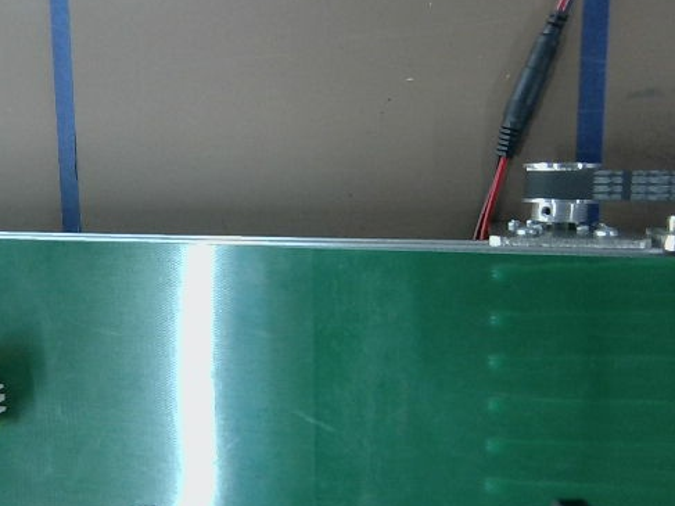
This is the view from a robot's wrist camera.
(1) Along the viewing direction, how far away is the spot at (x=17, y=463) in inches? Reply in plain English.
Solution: The distance between the lens and the spot at (x=17, y=463) is 10.4 in.
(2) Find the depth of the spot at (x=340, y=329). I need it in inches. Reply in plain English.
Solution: The distance from the camera to the spot at (x=340, y=329) comes out to 9.1 in.
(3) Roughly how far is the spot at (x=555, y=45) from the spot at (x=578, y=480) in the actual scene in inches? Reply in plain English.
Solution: Straight-line distance, the spot at (x=555, y=45) to the spot at (x=578, y=480): 6.6 in.
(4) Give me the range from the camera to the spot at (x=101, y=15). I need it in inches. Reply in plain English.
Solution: Along the camera's viewing axis, the spot at (x=101, y=15) is 12.0 in out.
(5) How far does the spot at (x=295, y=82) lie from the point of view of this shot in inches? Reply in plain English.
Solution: Looking through the camera, the spot at (x=295, y=82) is about 11.5 in away.
